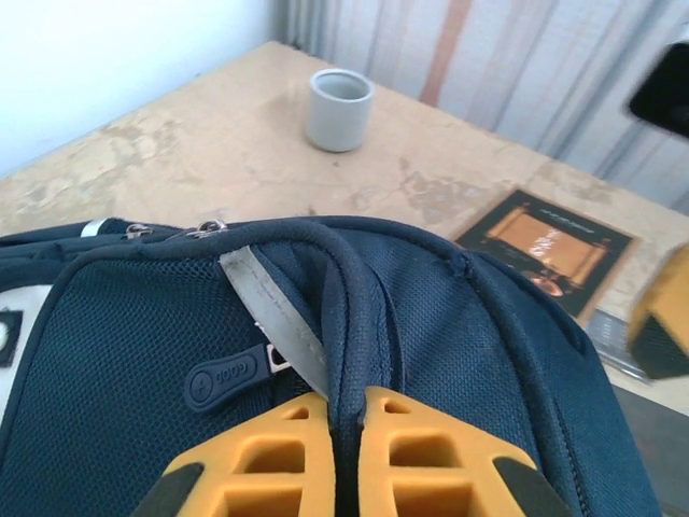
does the camera sit more than 800 millimetres from the orange cover at <549, 251>
(yes/no)

no

the surface at <613, 354> vs the bag at <483, 355>, which is further away

the surface at <613, 354>

Any idea how far the surface at <577, 83> is from the orange cover at <549, 251>? Roughly is fine. Don't use digits.

three hundred two millimetres

